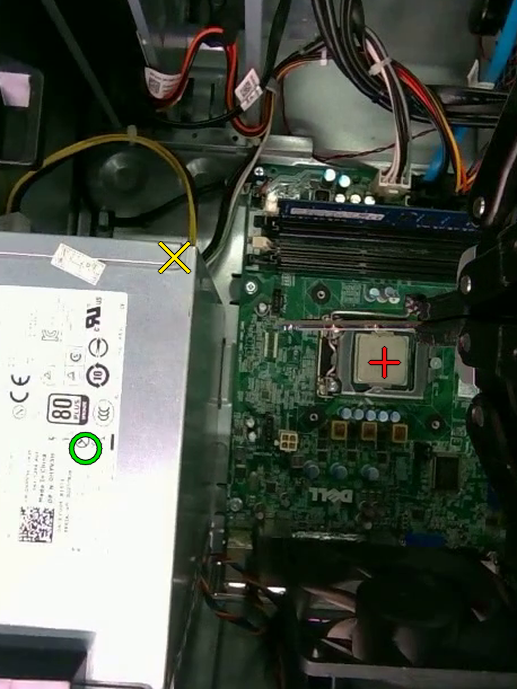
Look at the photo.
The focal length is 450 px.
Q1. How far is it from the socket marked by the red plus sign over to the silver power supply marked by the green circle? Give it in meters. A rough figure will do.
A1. 0.19

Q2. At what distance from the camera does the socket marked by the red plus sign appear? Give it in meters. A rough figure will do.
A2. 0.27

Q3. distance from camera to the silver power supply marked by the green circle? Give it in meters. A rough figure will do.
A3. 0.13

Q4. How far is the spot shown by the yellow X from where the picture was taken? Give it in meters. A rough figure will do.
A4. 0.13

